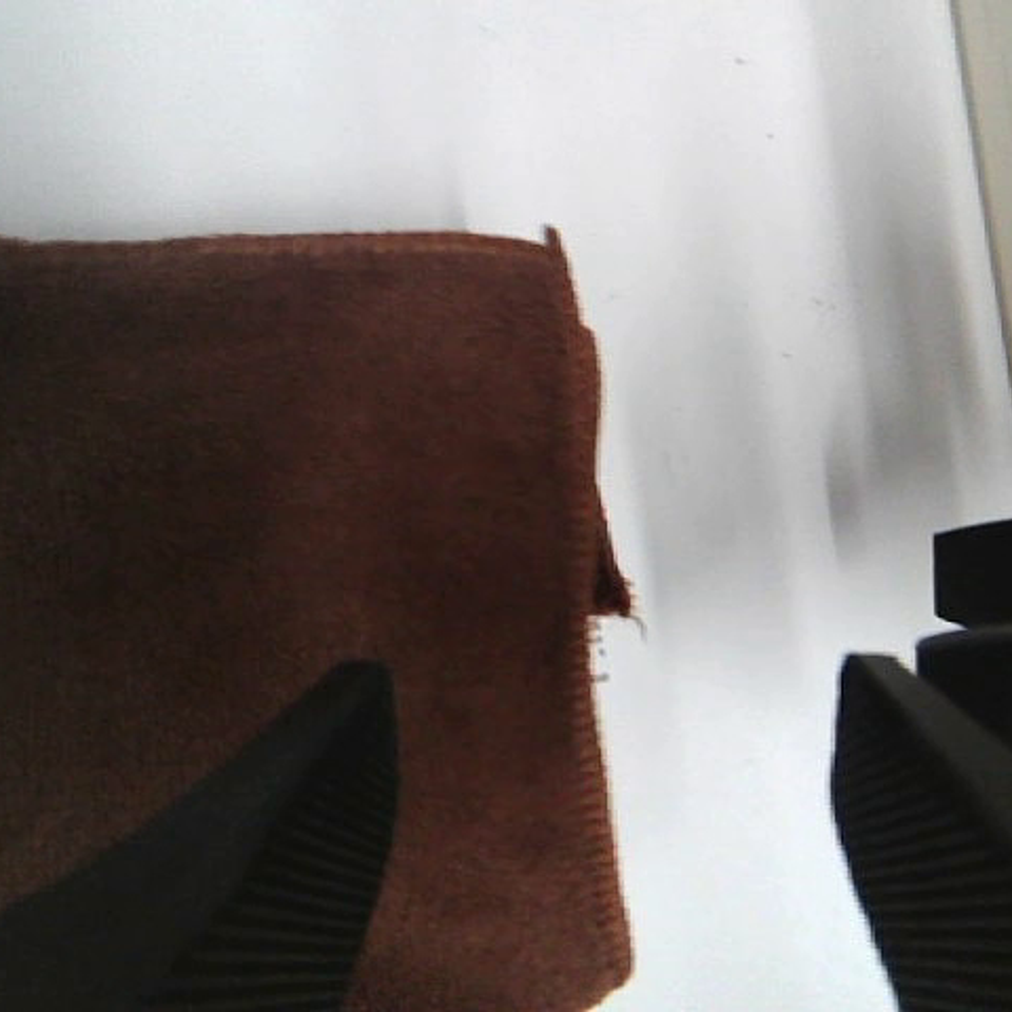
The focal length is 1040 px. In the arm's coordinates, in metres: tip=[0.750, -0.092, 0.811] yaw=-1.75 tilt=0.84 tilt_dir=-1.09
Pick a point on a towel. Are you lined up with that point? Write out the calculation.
Towel: at (245, 462)
Going straight down, the gripper lands at: (284, 677)
Offset right in the picture ≈ -0.017 m
Offset up in the picture ≈ 0.034 m
Picture right, in the arm's axes = (cos(yaw), sin(yaw)) = (cos(-1.75), sin(-1.75)) = (-0.178, -0.984)
Picture up, in the arm's axes = (-sin(yaw), cos(yaw)) = (0.984, -0.178)
Move = offset right * picture right + offset up * picture up = -0.017 * (-0.178, -0.984) + 0.034 * (0.984, -0.178) = (0.036, 0.011) m
Target = tip + move = (0.750, -0.092) + (0.036, 0.011) = (0.786, -0.081) m
Length of the move = sqrt(0.036^2 + 0.011^2) = 0.038 m
Lined up (within 0.02 m)? 0.038 >= 0.02, so no
